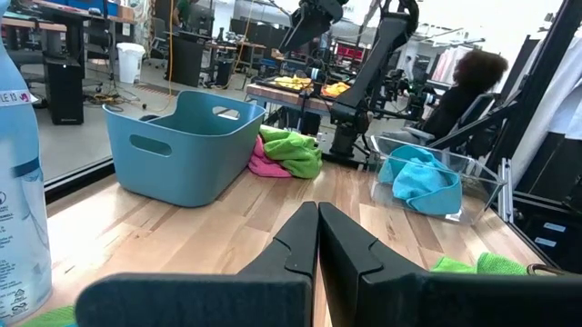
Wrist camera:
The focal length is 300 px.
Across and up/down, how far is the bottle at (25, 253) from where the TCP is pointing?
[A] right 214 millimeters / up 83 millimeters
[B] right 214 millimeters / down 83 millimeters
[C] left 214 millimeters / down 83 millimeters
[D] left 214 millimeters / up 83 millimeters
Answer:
[C]
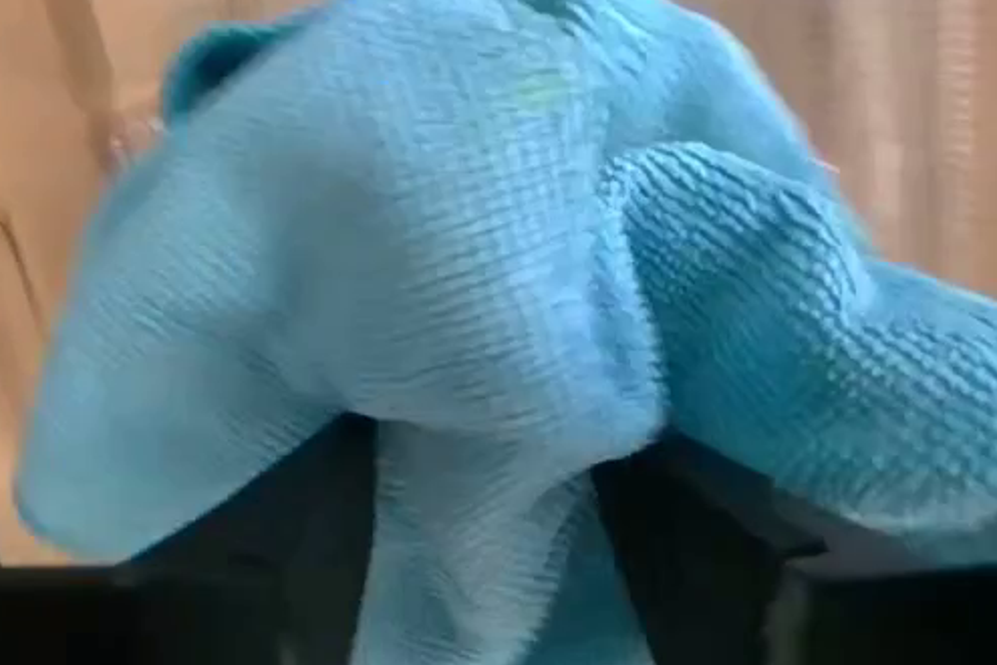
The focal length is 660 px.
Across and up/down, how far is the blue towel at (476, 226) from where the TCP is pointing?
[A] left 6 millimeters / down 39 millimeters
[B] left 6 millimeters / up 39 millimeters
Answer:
[B]
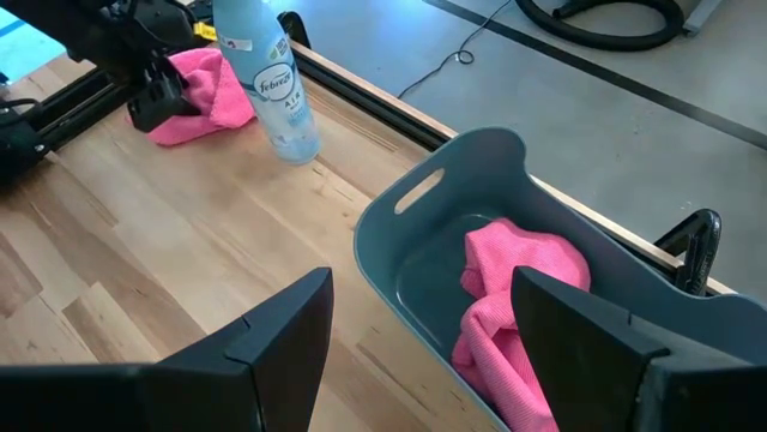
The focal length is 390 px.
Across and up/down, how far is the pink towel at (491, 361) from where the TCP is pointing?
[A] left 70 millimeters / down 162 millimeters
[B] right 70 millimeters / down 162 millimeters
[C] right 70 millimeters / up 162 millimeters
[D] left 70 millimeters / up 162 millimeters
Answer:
[B]
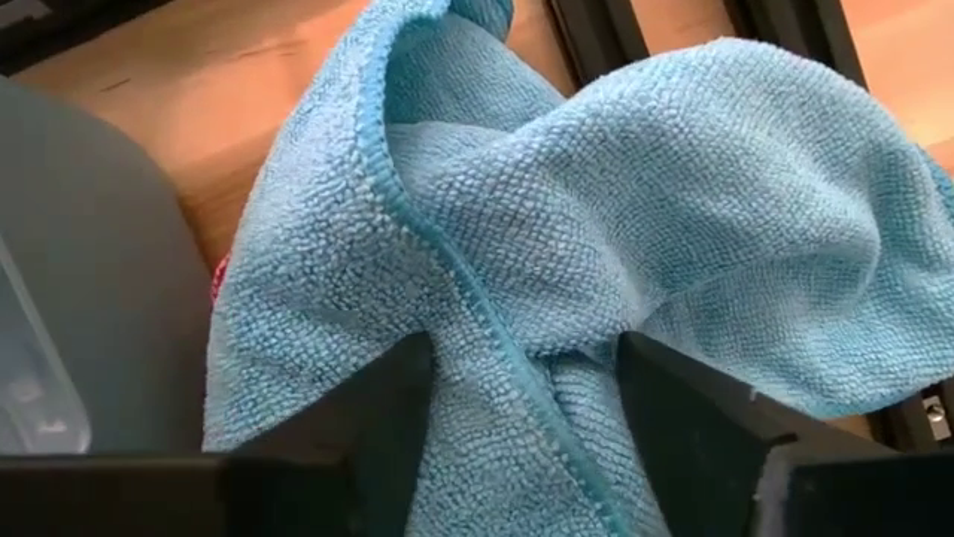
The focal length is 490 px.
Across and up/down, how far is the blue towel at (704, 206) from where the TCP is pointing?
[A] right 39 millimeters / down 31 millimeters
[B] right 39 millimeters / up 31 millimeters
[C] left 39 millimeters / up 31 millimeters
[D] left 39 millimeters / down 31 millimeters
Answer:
[B]
